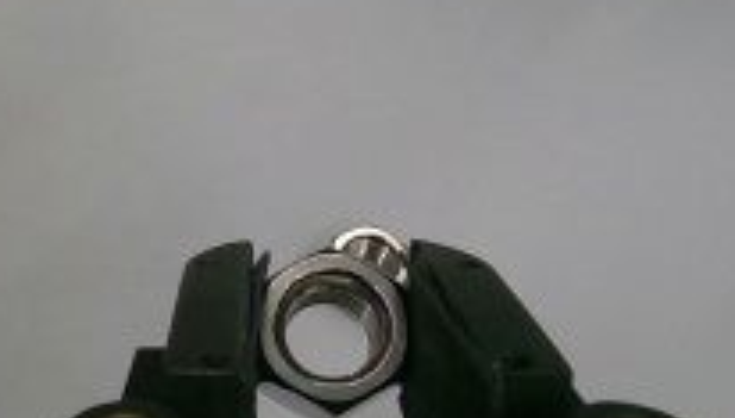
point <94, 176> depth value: 209 millimetres.
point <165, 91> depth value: 228 millimetres.
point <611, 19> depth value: 271 millimetres.
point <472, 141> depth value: 237 millimetres.
